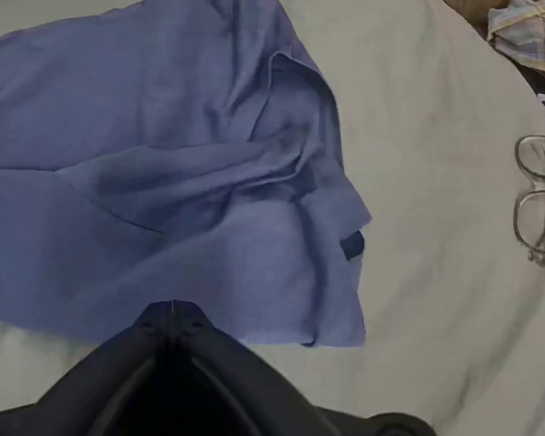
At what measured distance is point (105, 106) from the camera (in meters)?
0.24

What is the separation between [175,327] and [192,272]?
95mm

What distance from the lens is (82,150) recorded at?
221 mm

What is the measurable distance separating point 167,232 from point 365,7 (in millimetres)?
373

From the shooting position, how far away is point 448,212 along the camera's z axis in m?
0.24

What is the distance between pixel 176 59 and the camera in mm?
250

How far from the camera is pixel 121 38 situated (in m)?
0.28

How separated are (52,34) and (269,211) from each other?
33.7cm

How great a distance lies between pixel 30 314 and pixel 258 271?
0.473 feet

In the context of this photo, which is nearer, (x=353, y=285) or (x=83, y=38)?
(x=353, y=285)

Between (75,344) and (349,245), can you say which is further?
(349,245)

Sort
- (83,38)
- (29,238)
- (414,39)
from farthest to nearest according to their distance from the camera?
1. (414,39)
2. (83,38)
3. (29,238)

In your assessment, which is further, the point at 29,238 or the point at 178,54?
the point at 178,54

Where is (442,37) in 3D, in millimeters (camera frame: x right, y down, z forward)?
(233, -209, 348)

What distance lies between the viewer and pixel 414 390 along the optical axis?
18.4cm

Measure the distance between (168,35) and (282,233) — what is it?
0.685 ft

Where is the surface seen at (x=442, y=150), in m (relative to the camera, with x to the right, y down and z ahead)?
(0.152, -0.051, 0.266)

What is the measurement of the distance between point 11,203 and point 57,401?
7.23 inches

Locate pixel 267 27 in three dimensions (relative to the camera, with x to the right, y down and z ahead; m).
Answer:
(0.005, -0.172, 0.269)

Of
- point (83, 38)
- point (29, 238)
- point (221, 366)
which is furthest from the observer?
point (83, 38)

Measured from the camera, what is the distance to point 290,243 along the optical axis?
20.0 cm

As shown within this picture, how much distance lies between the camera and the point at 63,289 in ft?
0.55

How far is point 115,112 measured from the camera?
24.1cm
